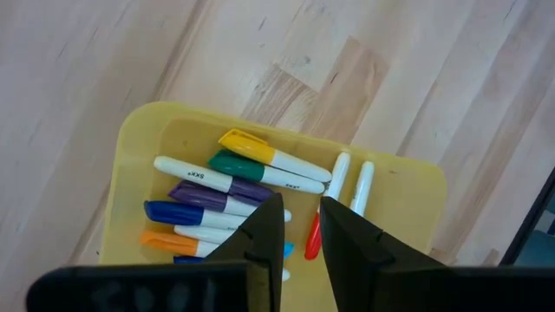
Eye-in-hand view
Seen from the camera, the mixed-colour lot @ (234, 187) lies at a depth of 188 millimetres.
Of point (375, 58) and the yellow tray @ (148, 130), the one farther from the camera is point (375, 58).
The distance from the camera to point (445, 50) is 232 millimetres.
Point (374, 146) is more remote from the camera than point (140, 25) by 61 millimetres.
The camera is separated from point (35, 191) by 171 millimetres.
Point (356, 104) sits 219 millimetres from the camera.
